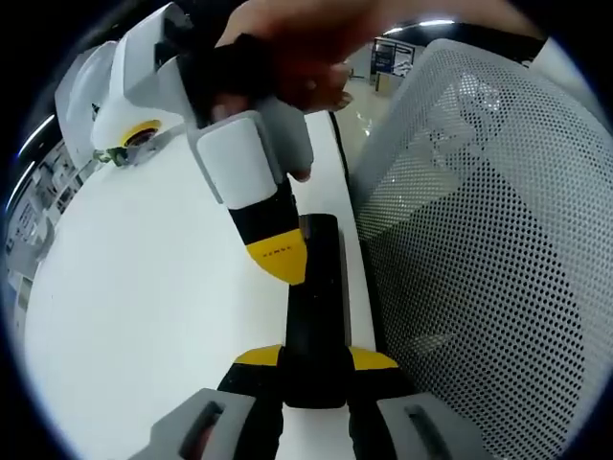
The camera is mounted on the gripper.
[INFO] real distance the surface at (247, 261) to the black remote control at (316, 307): 3.2 inches
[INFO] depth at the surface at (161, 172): 11.5 inches
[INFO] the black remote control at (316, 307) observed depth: 4.9 inches
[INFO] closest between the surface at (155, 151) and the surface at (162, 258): the surface at (162, 258)
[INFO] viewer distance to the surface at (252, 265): 6.6 inches
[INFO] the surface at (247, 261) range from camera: 6.7 inches
